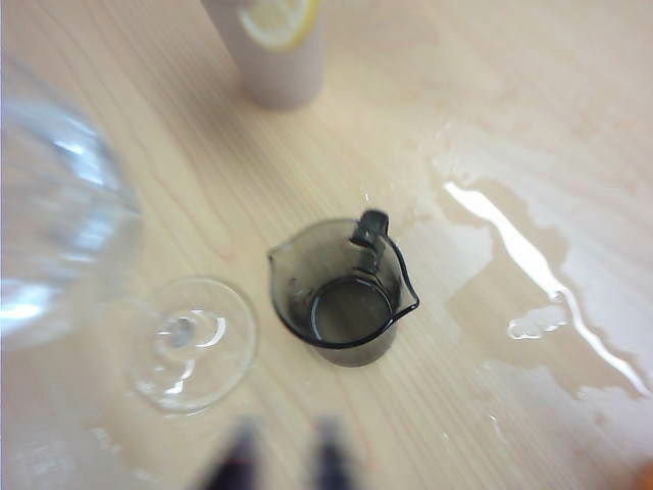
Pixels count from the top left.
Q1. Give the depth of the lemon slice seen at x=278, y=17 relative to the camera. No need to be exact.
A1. 9 inches

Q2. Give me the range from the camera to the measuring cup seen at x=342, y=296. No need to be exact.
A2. 10 inches

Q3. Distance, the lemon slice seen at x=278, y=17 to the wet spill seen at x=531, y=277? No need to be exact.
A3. 7 inches

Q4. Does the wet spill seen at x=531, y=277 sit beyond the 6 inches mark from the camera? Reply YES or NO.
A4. YES

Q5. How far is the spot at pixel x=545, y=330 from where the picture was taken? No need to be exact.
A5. 9 inches

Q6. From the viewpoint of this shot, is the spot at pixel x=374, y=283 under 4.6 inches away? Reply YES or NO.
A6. NO

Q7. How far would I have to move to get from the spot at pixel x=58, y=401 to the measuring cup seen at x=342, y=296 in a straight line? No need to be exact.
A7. 6 inches

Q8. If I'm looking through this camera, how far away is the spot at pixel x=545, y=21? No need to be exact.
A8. 12 inches

